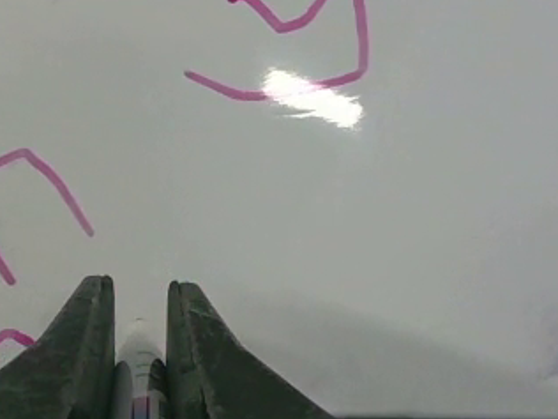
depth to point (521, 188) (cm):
20.6
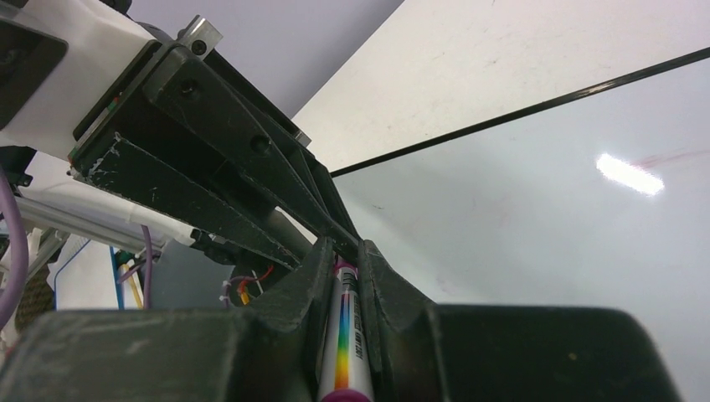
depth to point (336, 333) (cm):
8.7
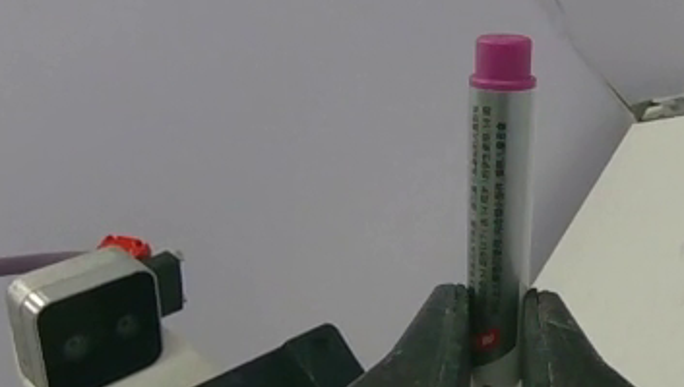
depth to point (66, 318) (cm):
29.9
